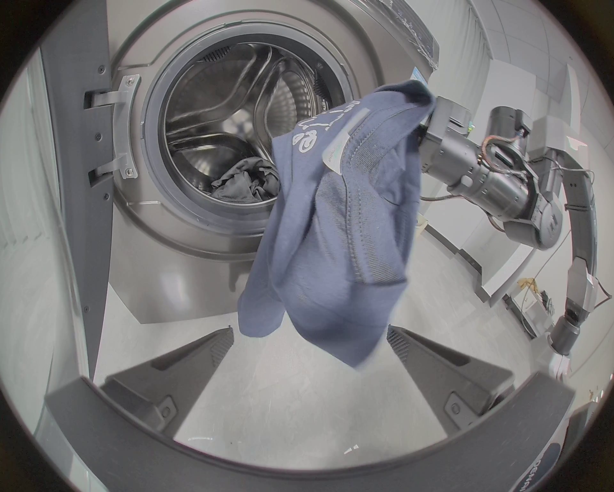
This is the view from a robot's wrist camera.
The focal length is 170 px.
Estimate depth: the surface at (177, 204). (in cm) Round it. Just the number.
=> 20
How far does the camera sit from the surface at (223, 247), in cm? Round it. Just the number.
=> 29
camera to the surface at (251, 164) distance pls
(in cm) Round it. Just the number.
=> 34
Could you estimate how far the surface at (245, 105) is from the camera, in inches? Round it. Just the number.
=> 14
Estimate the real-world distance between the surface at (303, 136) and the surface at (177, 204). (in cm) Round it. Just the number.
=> 20
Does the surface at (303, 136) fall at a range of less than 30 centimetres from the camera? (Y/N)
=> Y
